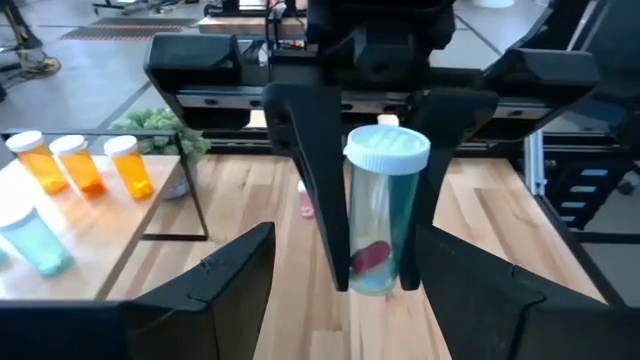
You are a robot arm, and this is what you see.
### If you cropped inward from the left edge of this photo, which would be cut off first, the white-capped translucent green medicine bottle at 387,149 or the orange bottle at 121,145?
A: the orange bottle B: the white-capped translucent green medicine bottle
A: the orange bottle

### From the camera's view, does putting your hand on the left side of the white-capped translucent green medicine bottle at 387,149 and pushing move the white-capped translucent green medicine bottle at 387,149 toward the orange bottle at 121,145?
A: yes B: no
B: no

